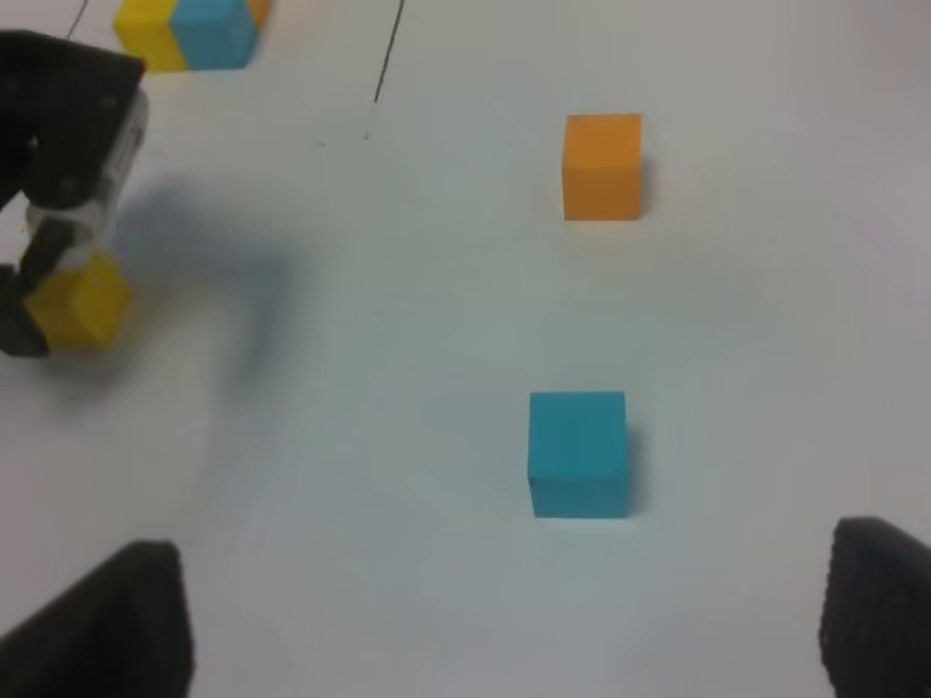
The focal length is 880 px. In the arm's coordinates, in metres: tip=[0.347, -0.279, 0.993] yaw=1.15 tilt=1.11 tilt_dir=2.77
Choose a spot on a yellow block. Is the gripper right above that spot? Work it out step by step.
Yellow block: at (80, 301)
Going straight down, the gripper lands: below the image
Offset right in the image ≈ -0.203 m
Offset up in the image ≈ 0.255 m
Image right, in the arm's axes = (cos(yaw), sin(yaw)) = (cos(1.15), sin(1.15)) = (0.408, 0.913)
Image up, in the arm's axes = (-sin(yaw), cos(yaw)) = (-0.913, 0.408)
Move = offset right * image right + offset up * image up = -0.203 * (0.408, 0.913) + 0.255 * (-0.913, 0.408) = (-0.316, -0.081) m
Target = tip + move = (0.347, -0.279) + (-0.316, -0.081) = (0.031, -0.360) m
Length of the move = sqrt((-0.316)^2 + (-0.081)^2) = 0.326 m
Lined up (within 0.02 m)? 0.326 >= 0.02, so no
